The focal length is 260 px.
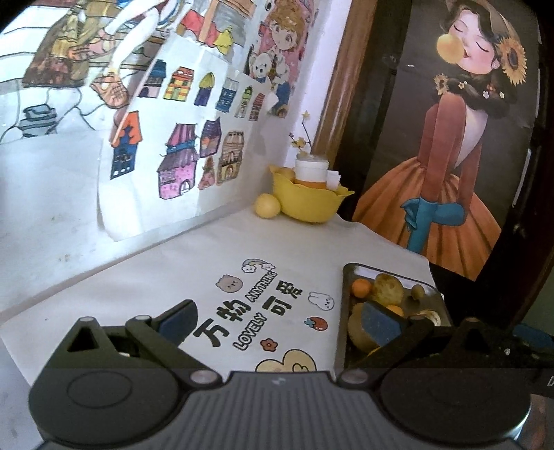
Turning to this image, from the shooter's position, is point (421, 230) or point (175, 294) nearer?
point (175, 294)

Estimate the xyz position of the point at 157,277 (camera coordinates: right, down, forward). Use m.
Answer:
(-0.158, 0.048, 0.306)

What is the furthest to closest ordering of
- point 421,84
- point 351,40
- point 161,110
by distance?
1. point 421,84
2. point 351,40
3. point 161,110

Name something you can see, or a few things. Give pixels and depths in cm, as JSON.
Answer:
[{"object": "white cloth", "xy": [215, 256], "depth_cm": 39.5}]

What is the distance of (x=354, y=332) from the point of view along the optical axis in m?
0.277

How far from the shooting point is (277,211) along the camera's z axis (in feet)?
1.905

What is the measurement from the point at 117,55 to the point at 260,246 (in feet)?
1.239

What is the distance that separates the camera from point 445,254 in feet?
2.770

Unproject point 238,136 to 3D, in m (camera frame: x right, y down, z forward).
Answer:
(-0.078, -0.198, 0.461)

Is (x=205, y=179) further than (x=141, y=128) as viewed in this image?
Yes

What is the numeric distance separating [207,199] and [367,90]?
726mm

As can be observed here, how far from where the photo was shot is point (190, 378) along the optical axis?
5.7 cm

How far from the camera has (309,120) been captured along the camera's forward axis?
2.236ft

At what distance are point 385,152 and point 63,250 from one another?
0.932 meters

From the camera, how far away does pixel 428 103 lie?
703 mm

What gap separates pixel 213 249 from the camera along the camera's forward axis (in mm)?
410

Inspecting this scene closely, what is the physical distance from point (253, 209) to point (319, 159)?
19.8 centimetres

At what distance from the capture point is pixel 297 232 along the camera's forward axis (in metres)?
0.570
